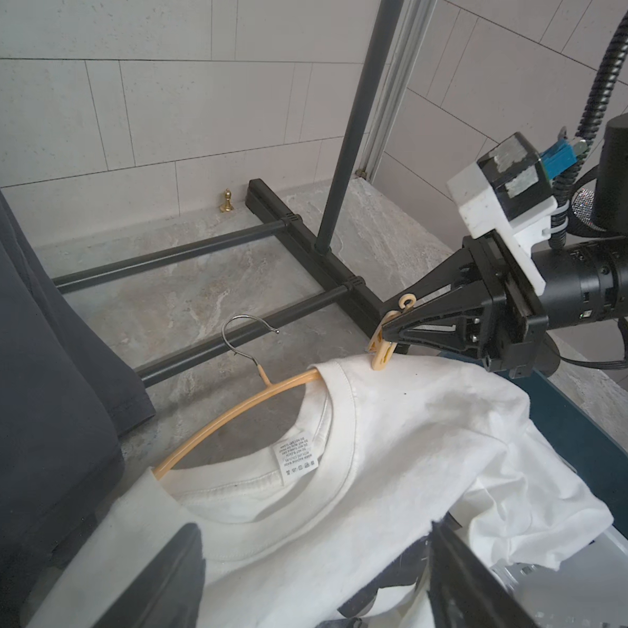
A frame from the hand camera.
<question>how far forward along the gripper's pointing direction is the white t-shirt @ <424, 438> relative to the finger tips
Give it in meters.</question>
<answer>0.151 meters</answer>
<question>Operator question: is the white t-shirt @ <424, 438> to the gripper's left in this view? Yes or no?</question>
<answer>No</answer>
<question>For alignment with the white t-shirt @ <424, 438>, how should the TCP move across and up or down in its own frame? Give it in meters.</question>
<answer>Right: 0.084 meters and down: 0.109 meters</answer>
